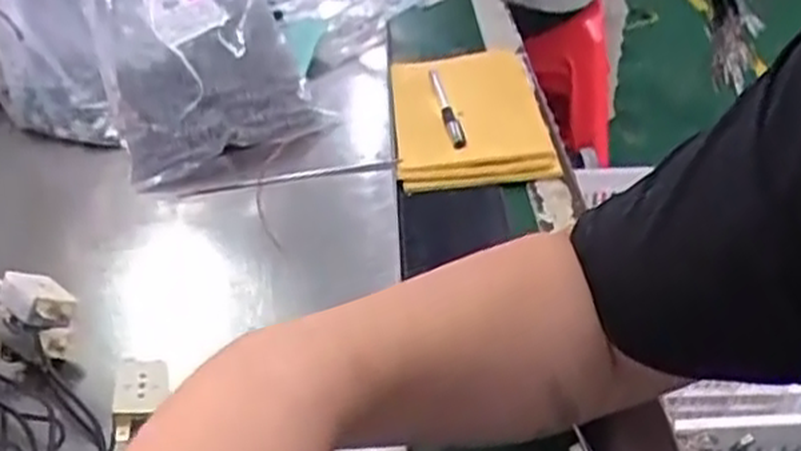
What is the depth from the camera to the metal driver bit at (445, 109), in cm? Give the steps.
Edge pixels: (431, 70), (462, 148)
Real size parallel to the image plane ~ 7.4 cm
Size in the image = sqrt((462 - 431)**2 + (148 - 70)**2) = 84 px
Focal length ~ 830 px
Depth = focal length * real size / size in the image = 830 * 7.4 / 84 = 73.1 cm
